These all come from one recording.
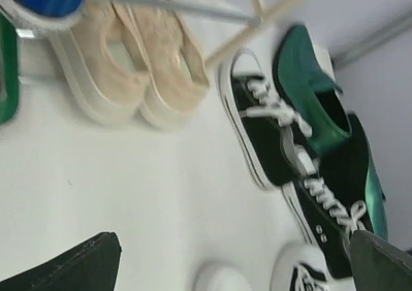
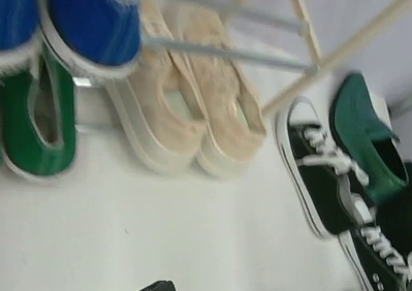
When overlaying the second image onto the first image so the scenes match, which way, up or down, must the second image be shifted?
up

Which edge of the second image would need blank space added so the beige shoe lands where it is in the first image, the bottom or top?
bottom

